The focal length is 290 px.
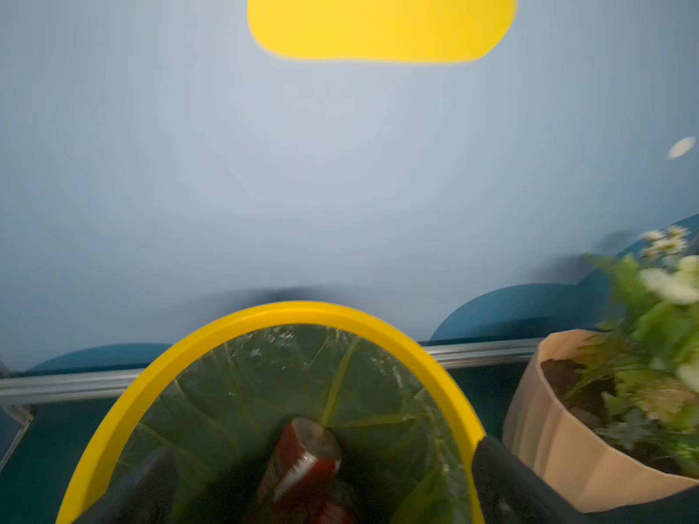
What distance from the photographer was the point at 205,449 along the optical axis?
24.8 centimetres

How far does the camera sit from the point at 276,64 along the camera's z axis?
280mm

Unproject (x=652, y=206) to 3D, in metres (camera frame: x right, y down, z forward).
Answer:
(0.412, -0.068, 0.461)

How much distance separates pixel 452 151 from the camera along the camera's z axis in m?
0.361

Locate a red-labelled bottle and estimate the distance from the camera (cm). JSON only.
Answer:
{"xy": [300, 463], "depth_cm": 25.9}

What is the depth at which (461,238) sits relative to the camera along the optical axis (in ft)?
1.434

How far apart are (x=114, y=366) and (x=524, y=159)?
0.662 metres

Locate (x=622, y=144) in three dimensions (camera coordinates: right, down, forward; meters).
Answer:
(0.315, -0.126, 0.395)

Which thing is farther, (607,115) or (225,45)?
(607,115)

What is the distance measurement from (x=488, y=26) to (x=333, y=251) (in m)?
0.259

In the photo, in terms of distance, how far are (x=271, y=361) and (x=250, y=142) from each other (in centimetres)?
21.1

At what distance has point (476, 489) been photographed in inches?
3.51

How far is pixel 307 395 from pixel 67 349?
16.36 inches

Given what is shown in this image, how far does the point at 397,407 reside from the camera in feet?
0.847

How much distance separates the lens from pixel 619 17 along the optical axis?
318 millimetres

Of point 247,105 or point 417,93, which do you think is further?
point 417,93

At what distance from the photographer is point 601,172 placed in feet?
1.357

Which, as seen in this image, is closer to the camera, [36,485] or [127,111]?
[127,111]
